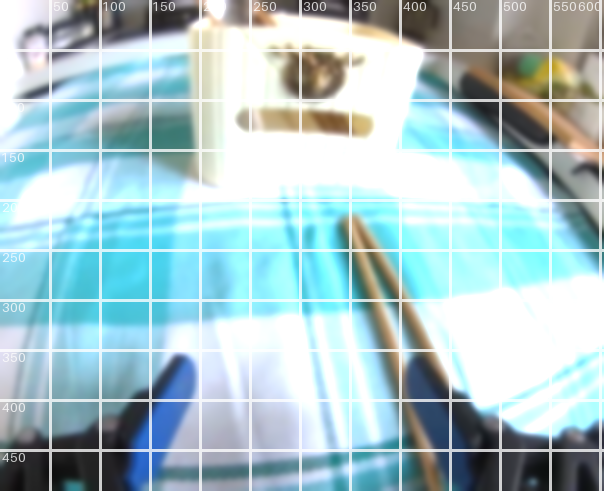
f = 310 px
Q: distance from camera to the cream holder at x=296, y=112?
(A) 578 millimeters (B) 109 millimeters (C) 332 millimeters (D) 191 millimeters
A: (D) 191 millimeters
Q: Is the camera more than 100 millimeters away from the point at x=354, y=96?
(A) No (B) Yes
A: (B) Yes
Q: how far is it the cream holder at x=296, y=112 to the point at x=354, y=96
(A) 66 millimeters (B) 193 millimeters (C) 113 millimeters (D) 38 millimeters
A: (D) 38 millimeters
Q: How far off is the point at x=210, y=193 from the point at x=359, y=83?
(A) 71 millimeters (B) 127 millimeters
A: (B) 127 millimeters
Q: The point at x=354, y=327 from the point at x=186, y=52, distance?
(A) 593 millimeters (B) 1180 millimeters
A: (A) 593 millimeters
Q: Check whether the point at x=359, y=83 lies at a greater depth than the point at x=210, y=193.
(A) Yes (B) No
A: (B) No
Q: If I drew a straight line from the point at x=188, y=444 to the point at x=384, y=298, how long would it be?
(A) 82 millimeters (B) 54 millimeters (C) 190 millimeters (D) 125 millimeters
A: (D) 125 millimeters
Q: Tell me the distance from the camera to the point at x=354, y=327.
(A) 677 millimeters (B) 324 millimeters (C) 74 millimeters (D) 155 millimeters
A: (D) 155 millimeters
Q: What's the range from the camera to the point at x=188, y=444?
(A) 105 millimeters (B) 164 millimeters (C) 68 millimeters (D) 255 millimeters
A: (A) 105 millimeters
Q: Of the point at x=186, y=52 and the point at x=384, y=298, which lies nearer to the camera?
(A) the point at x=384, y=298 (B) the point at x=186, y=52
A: (A) the point at x=384, y=298
